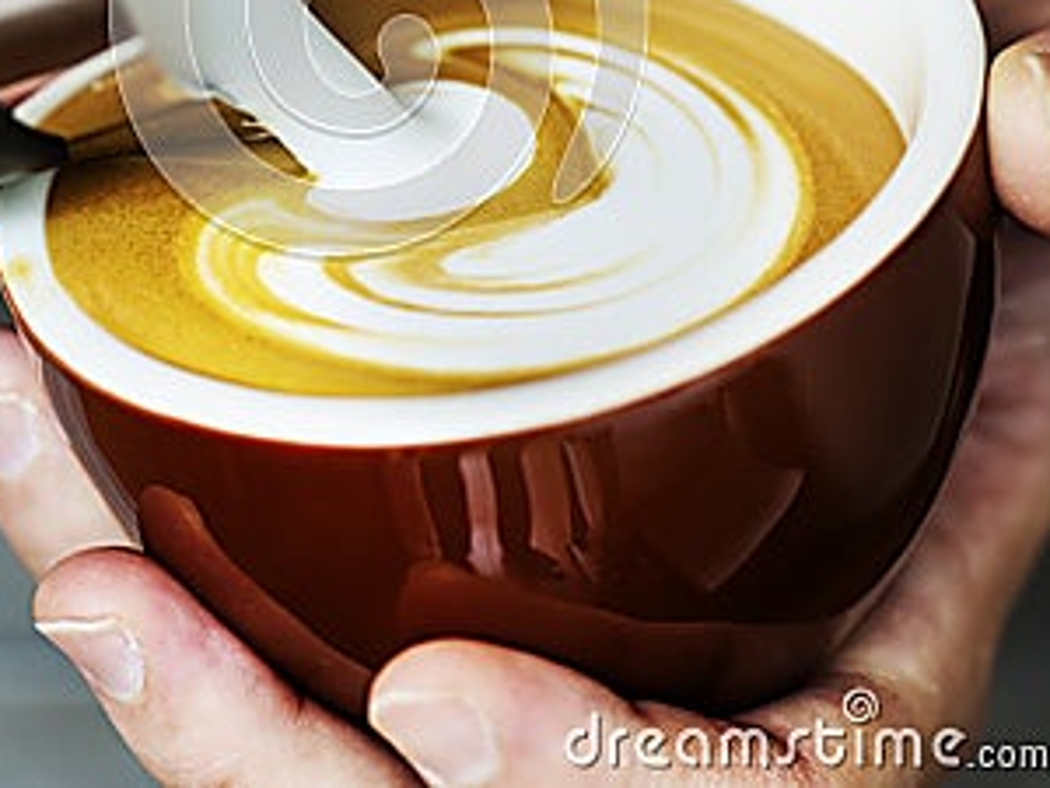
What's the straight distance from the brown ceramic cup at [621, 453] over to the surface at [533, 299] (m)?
0.039 meters

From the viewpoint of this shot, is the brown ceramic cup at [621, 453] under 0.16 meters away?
No

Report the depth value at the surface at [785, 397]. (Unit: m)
0.393 meters

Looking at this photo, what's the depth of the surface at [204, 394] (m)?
0.396 meters

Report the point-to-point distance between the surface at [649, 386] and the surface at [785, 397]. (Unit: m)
0.017 meters

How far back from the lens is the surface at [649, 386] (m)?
0.385 meters

